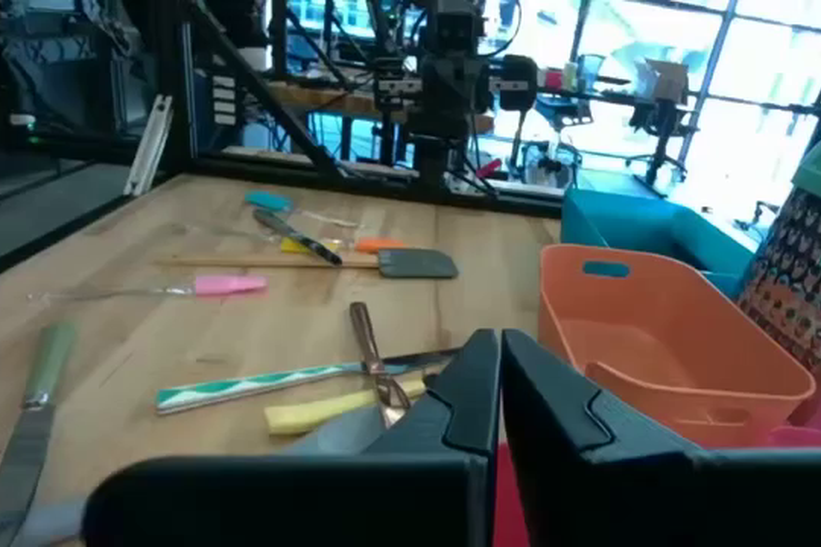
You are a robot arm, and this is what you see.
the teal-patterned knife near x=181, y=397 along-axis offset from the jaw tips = 17 centimetres
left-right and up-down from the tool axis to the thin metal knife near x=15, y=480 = Left by 23 centimetres and down by 13 centimetres
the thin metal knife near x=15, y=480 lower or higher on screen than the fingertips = Lower
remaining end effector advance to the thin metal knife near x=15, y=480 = 10 centimetres
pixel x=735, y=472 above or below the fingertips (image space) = Below
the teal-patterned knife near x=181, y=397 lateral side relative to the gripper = Left
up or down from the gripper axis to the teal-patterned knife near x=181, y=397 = Down
